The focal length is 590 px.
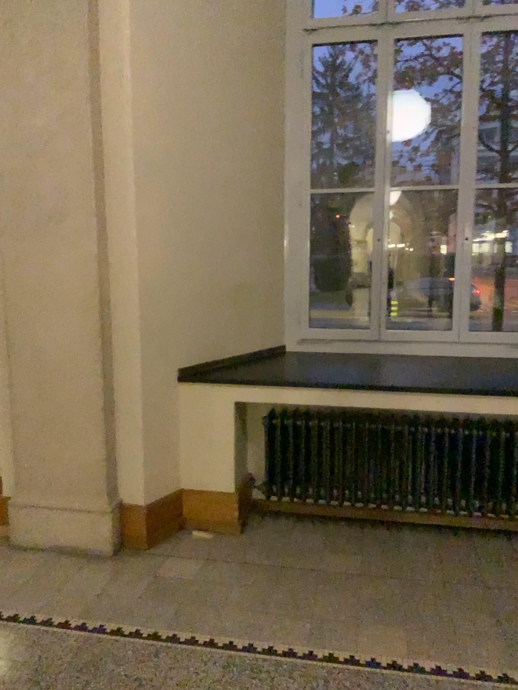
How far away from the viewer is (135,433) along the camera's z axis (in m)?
3.17

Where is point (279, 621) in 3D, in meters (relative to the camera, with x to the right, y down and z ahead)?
(0.09, 1.18, 2.55)

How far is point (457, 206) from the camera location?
12.7 feet

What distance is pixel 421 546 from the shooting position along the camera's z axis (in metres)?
3.20

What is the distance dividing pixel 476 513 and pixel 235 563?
1.35 metres

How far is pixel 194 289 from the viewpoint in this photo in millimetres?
3463

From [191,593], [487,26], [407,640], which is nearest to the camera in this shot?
[407,640]

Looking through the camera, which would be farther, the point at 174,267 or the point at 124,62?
the point at 174,267

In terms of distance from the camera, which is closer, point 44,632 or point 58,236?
point 44,632

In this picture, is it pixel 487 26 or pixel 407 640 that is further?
pixel 487 26

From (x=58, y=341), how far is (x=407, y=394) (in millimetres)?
1857

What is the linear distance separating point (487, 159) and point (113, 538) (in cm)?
325

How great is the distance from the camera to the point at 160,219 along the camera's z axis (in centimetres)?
317

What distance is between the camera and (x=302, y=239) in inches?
162

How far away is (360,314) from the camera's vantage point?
4.16 metres

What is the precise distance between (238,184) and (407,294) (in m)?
1.38

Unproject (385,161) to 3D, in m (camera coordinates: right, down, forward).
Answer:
(0.85, -1.24, 3.97)

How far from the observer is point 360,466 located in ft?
11.4

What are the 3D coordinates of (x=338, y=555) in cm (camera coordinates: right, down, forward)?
(42, 110, 312)

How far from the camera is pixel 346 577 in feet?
9.51

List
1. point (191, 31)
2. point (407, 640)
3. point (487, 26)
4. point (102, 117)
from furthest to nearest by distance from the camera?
point (487, 26) > point (191, 31) > point (102, 117) > point (407, 640)

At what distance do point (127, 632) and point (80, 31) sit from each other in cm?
277

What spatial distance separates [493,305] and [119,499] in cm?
271
